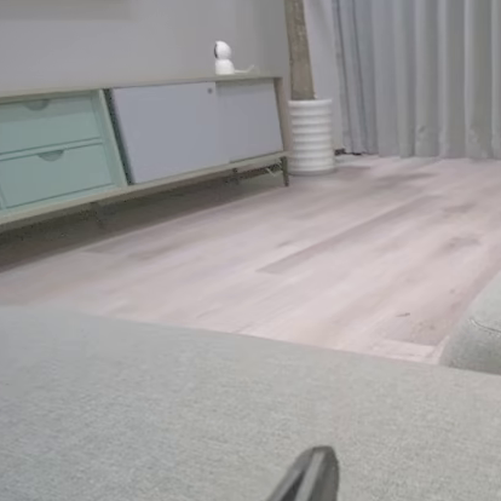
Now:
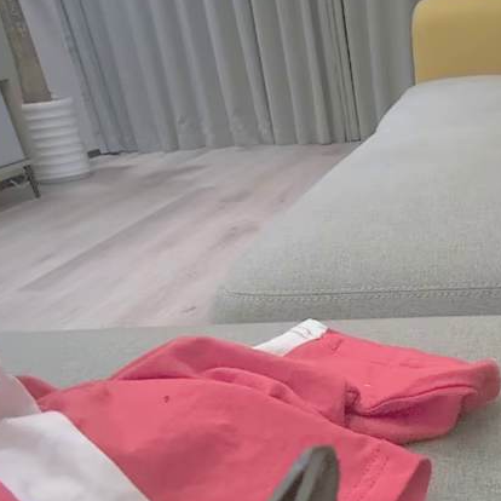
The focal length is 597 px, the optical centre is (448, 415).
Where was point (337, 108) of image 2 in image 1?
out of view
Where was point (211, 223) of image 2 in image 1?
[434, 230]
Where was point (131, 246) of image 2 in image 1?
[358, 243]
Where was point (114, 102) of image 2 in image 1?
[365, 106]
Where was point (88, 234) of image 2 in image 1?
[323, 226]
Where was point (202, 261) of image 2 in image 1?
[421, 268]
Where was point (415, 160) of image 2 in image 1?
out of view
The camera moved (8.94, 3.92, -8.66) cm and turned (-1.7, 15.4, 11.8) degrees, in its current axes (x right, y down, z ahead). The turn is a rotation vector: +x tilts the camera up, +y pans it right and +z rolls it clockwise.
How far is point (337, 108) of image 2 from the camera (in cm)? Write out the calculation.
Match in image 1: out of view, so can't triangulate
Depth by eye ≈ 343.0 cm
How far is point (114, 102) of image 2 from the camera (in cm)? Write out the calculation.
Match in image 1: (365, 106)
Lens distortion: too large to triangulate
Depth by eye ≈ 347.7 cm
